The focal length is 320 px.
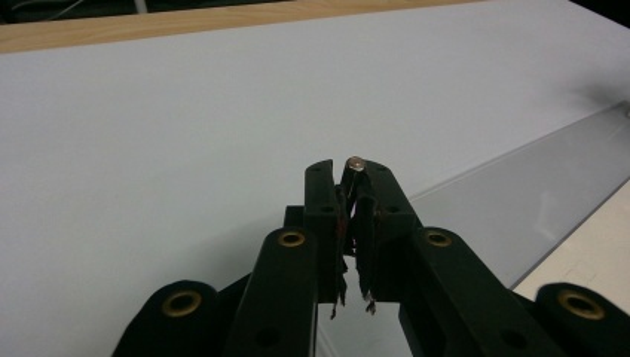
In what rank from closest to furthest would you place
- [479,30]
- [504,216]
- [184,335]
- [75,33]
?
[184,335] → [504,216] → [75,33] → [479,30]

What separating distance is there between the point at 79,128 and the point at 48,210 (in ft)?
0.18

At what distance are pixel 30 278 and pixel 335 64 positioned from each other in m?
0.23

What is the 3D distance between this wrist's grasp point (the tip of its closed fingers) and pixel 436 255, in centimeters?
5.2

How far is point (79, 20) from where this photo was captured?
0.28m

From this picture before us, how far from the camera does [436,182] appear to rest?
0.621 feet

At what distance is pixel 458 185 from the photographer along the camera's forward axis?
19.0 centimetres

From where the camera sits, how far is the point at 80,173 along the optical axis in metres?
0.16

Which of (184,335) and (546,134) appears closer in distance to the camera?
(184,335)

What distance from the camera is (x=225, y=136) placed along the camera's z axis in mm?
190

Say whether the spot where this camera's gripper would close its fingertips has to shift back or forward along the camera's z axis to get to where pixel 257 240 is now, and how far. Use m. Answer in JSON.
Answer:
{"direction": "forward", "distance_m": 0.035}

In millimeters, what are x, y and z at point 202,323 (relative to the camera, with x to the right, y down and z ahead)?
(-18, 23, 52)

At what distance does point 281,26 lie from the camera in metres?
0.29

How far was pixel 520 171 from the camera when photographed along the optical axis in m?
0.21

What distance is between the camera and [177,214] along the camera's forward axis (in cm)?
15.2

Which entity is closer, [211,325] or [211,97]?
[211,325]

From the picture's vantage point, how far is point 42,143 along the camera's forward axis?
16.8cm

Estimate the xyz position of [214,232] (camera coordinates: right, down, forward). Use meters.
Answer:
(-0.046, 0.025, 0.148)

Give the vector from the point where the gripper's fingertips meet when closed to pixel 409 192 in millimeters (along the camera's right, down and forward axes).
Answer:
(43, 0, 67)

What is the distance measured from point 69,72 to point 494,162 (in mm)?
283

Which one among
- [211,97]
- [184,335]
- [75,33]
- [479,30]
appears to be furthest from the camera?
[479,30]

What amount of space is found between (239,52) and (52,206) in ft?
0.54

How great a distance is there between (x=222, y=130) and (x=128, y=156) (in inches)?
2.05

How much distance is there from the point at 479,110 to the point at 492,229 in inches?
4.45

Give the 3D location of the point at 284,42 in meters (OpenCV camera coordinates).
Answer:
(-0.026, -0.115, 0.272)

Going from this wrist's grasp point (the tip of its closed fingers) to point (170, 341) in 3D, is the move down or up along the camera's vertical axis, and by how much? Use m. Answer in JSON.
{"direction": "down", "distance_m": 0.017}

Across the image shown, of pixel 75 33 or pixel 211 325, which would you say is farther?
pixel 75 33
